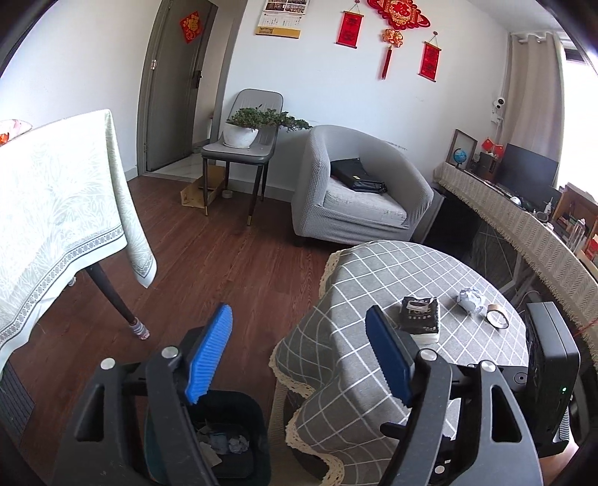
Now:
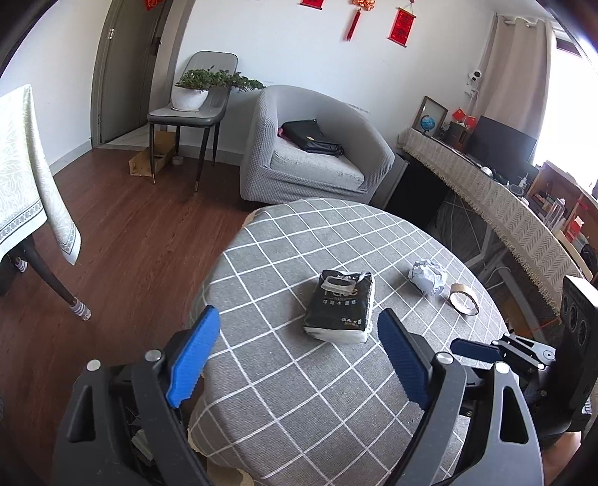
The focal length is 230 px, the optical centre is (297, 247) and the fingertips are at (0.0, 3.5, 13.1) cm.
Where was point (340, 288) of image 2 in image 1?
[418, 307]
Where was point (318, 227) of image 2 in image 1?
[391, 265]
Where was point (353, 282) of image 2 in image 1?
[426, 303]
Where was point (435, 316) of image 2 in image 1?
[477, 329]
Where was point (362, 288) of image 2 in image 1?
[433, 307]
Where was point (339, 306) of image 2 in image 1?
[419, 320]
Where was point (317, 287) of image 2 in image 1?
[402, 308]
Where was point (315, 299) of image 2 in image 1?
[403, 316]
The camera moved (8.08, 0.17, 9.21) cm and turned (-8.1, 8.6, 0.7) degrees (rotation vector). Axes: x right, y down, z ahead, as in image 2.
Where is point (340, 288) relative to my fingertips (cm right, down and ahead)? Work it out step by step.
Match in image 1: (418, 307)
Lens distortion: too large to triangulate
Depth ≈ 20.7 cm
Right of the camera = (x − centre x) × depth / focal length = (340 − 297) × 20.7 / 230 = 3.9 cm
Down from the camera = (y − centre y) × depth / focal length = (288 − 247) × 20.7 / 230 = 3.7 cm
From the fingertips = (right, down, depth) − fingertips = (3.9, 3.7, 20.7) − (0.0, 3.5, 13.1) = (3.9, 0.2, 7.6) cm
Between the fingers? no
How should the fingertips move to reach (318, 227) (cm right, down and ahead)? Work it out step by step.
Match in image 1: (391, 265)
Lens distortion: too large to triangulate
Depth ≈ 31.7 cm
Right of the camera = (x − centre x) × depth / focal length = (318 − 297) × 31.7 / 230 = 2.9 cm
Down from the camera = (y − centre y) × depth / focal length = (227 − 247) × 31.7 / 230 = -2.8 cm
From the fingertips = (right, down, depth) − fingertips = (2.9, -2.8, 31.7) − (0.0, 3.5, 13.1) = (2.9, -6.3, 18.6) cm
Between the fingers? no
